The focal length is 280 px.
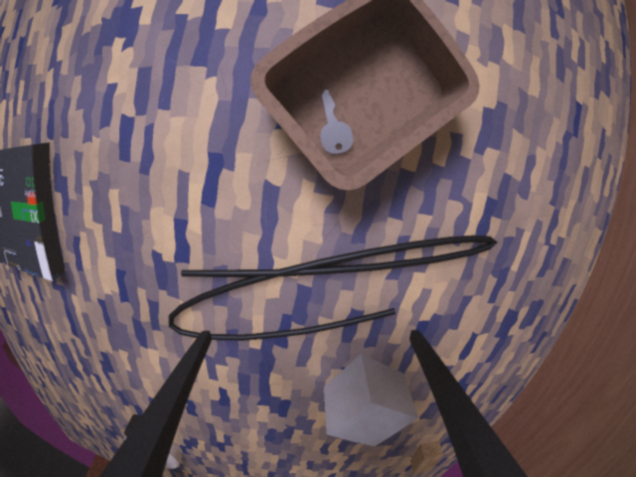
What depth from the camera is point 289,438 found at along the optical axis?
26.1cm

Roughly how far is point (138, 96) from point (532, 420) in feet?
2.541

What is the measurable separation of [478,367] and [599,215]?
0.201 m

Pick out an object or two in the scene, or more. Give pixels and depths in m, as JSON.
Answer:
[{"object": "cube", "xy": [368, 402], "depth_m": 0.167}, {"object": "box", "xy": [29, 212], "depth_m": 0.140}, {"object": "tray", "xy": [366, 84], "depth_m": 0.142}, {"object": "block", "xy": [426, 457], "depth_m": 0.260}, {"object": "key", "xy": [334, 129], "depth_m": 0.148}]

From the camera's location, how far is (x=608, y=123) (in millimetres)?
144

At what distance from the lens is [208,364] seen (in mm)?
215

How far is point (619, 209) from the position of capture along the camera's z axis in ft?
0.913

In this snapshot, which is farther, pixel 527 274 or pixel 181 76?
pixel 527 274

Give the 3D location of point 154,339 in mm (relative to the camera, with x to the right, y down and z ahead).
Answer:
(-144, 89, 206)

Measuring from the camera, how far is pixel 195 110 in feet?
0.480

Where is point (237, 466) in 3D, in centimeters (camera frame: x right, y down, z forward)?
(-11.7, 32.8, 29.6)

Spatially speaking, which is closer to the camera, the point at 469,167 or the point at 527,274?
the point at 469,167

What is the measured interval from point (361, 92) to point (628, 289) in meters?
0.520

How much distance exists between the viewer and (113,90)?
136mm

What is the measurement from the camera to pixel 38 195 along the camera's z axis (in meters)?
0.140

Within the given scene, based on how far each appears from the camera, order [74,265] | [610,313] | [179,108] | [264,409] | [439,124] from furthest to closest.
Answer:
[610,313] → [264,409] → [74,265] → [179,108] → [439,124]

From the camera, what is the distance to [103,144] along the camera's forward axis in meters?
0.148

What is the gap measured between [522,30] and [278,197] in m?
0.220
